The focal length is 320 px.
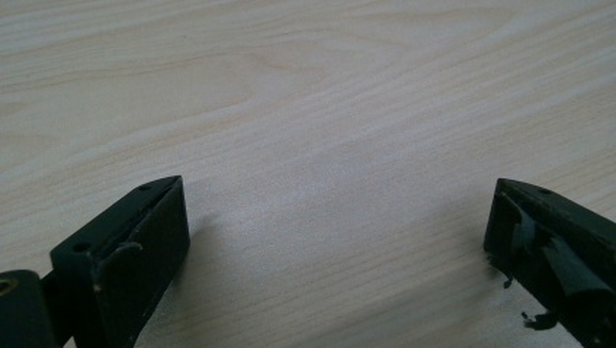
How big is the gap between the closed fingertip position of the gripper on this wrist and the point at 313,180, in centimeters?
1.0

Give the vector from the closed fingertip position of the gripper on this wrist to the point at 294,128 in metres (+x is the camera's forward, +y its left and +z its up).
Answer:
(0.005, 0.015, 0.025)

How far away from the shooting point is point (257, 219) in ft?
0.338

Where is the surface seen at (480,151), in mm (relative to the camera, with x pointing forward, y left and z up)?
(113, -62, 8)

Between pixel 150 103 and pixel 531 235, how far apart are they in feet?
0.434

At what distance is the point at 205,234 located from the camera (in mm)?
101

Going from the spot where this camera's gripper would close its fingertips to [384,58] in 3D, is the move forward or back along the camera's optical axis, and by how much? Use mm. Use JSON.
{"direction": "forward", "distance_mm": 20}

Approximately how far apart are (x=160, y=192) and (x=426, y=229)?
0.259 feet

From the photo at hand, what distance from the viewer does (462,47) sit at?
0.136m

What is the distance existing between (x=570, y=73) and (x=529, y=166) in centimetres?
5.3

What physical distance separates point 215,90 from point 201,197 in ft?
0.152

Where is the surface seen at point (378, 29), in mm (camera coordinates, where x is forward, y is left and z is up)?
(141, -32, 65)

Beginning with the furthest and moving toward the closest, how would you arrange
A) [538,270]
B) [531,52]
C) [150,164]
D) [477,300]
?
1. [531,52]
2. [150,164]
3. [477,300]
4. [538,270]

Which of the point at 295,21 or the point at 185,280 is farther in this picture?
the point at 295,21

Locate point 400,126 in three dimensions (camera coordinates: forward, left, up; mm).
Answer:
(118, -35, 18)

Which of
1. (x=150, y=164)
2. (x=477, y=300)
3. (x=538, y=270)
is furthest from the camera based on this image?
(x=150, y=164)

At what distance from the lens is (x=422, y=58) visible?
133mm

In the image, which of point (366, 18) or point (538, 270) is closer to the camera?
point (538, 270)

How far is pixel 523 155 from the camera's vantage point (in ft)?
0.368

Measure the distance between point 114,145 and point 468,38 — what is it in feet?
0.502

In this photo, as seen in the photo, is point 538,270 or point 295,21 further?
point 295,21

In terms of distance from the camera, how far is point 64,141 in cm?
11.7

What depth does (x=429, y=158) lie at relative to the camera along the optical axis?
11.2 centimetres

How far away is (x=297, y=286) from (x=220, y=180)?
4.4 cm

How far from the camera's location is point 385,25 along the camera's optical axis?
0.142 metres

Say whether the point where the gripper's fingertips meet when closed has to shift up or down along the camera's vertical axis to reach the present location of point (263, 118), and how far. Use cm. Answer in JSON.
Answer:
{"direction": "up", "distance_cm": 2.9}

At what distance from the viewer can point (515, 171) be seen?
10.9 cm
